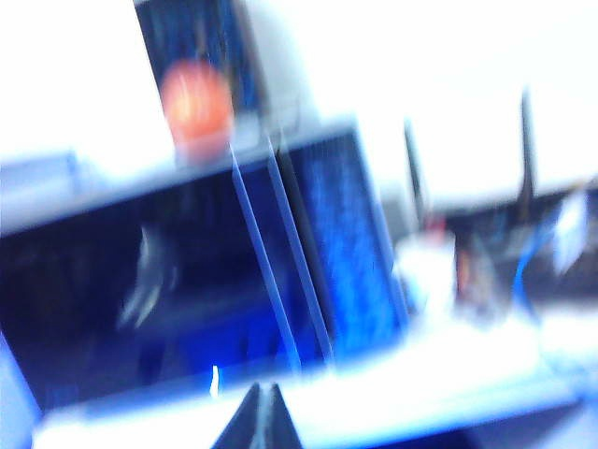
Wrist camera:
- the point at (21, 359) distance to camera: 50 cm
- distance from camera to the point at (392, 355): 47 cm
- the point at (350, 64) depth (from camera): 79 cm
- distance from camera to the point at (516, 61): 77 cm
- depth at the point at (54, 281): 47 cm
